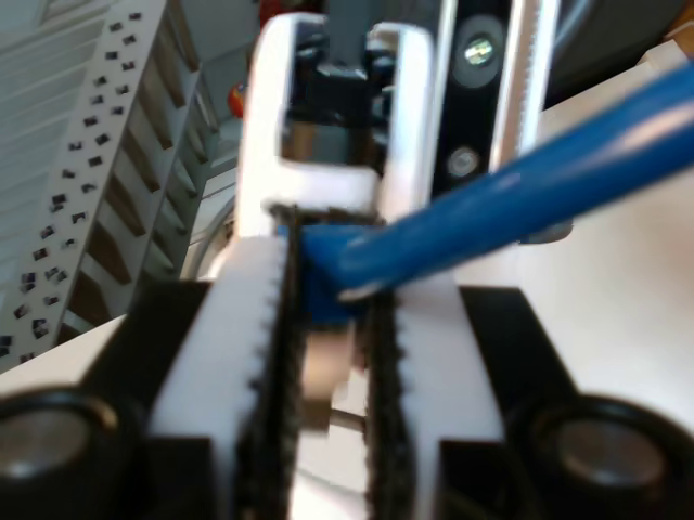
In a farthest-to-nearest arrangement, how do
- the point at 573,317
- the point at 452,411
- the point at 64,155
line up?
the point at 64,155 → the point at 573,317 → the point at 452,411

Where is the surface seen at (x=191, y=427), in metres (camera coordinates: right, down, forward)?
(-0.016, 0.017, 0.066)

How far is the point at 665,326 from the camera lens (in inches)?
55.06

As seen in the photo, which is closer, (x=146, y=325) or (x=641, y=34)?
(x=146, y=325)

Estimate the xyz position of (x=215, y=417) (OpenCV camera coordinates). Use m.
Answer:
(-0.014, 0.016, 0.067)

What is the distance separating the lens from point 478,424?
0.217ft

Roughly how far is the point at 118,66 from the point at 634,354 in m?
2.909

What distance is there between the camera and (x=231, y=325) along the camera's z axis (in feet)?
0.275

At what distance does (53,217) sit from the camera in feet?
10.121

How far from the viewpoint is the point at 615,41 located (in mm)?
1625

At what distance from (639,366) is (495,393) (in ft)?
4.631

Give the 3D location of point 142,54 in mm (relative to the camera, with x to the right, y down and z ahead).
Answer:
(-1080, -1036, 3389)

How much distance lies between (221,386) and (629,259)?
1.535m

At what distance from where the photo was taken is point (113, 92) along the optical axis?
3.314m

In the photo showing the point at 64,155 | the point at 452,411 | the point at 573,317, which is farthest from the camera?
the point at 64,155

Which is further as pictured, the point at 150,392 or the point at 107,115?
the point at 107,115

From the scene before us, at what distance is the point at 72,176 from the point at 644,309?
267.6 centimetres

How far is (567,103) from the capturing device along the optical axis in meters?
1.749

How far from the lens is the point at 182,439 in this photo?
0.064 m

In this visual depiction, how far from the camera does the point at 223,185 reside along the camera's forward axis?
14.831ft

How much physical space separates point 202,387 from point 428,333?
0.093 ft

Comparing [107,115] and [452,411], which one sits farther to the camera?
[107,115]

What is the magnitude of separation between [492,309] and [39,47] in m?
4.035
